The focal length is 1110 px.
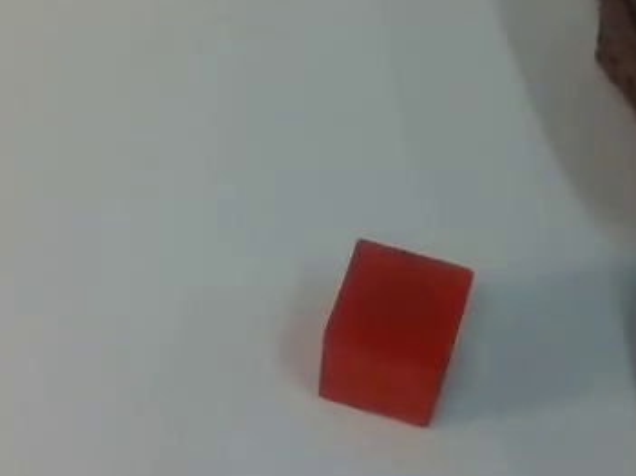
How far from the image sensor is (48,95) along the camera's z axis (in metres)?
0.56

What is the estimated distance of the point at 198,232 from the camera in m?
0.51

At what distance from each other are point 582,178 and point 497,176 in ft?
0.14

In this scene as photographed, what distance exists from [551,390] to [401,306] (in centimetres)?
8.6

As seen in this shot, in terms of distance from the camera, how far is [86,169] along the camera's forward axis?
530 mm

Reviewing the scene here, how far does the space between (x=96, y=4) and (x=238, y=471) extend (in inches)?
10.88

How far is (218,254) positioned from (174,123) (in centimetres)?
8.1

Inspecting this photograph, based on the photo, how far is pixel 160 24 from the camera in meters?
0.59

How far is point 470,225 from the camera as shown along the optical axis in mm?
520

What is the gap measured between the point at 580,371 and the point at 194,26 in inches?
10.58

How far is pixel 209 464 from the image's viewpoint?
44.0 cm

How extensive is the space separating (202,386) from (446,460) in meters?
0.11

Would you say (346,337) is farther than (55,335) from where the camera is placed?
No

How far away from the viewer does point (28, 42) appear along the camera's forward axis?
577mm

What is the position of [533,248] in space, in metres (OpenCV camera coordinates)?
(0.100, 0.005, 0.513)

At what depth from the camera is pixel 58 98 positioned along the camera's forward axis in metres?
0.56

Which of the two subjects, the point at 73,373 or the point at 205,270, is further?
the point at 205,270

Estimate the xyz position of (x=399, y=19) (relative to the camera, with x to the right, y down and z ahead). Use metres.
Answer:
(0.043, -0.116, 0.601)

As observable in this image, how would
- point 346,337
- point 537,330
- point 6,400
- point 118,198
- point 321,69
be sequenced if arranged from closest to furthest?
point 346,337 < point 6,400 < point 537,330 < point 118,198 < point 321,69

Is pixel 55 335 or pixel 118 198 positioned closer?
pixel 55 335

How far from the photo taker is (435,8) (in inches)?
23.92

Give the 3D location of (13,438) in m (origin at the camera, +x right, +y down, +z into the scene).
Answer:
(-0.121, 0.080, 0.443)

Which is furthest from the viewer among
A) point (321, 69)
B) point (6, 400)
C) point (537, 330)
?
point (321, 69)
